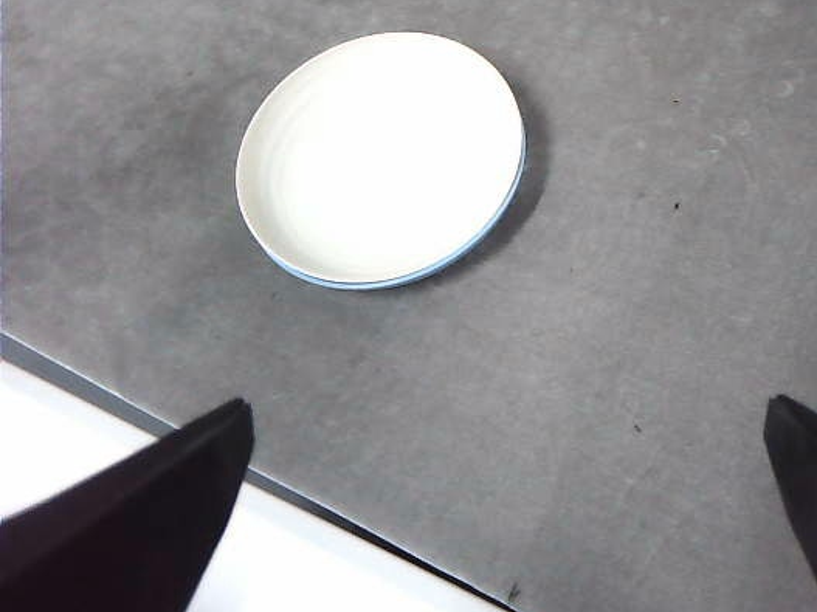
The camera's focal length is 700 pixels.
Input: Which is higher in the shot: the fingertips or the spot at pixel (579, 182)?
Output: the spot at pixel (579, 182)
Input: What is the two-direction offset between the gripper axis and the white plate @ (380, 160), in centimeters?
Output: left 9.2 cm, down 4.8 cm
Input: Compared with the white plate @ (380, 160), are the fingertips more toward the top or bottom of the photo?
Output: bottom
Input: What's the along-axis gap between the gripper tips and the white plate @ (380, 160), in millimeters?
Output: approximately 389 mm
